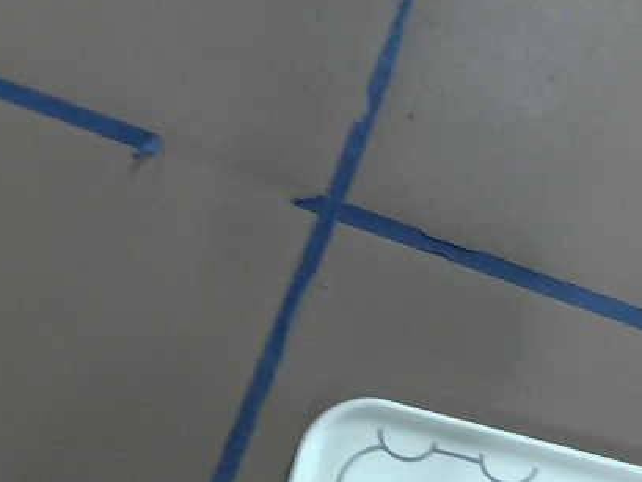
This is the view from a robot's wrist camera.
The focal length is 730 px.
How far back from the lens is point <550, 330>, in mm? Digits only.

346

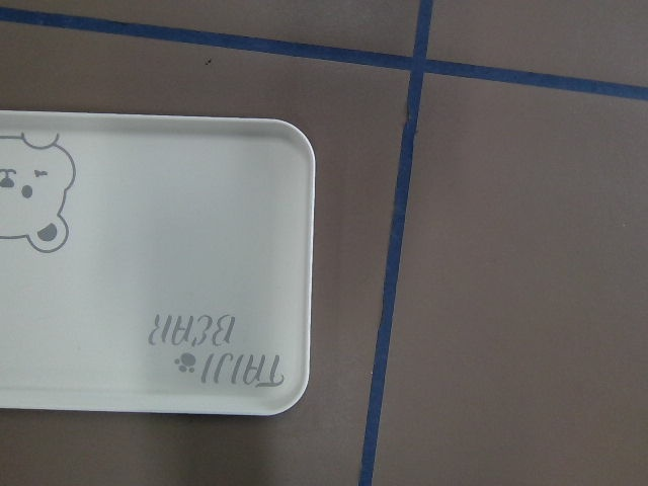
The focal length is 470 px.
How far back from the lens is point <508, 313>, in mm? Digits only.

370

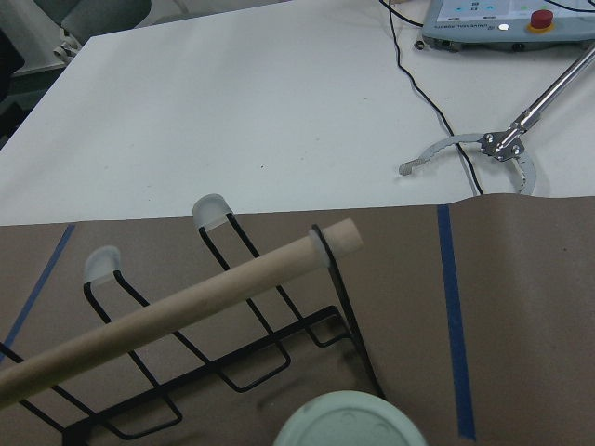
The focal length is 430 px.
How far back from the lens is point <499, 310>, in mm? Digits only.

319

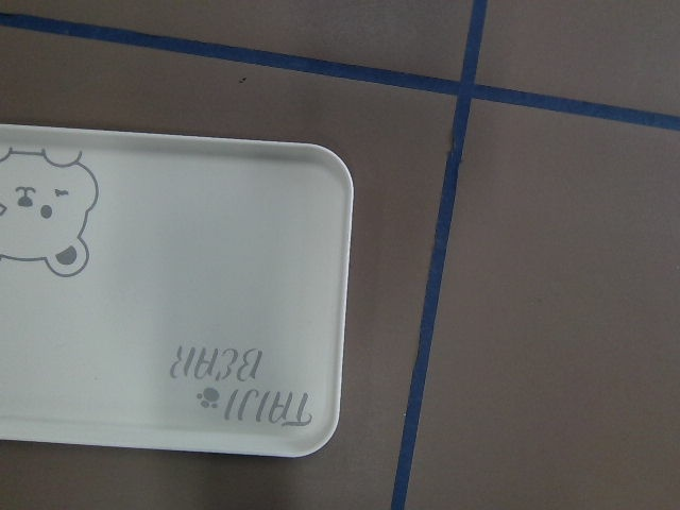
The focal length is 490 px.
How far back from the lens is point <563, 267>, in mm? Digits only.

362

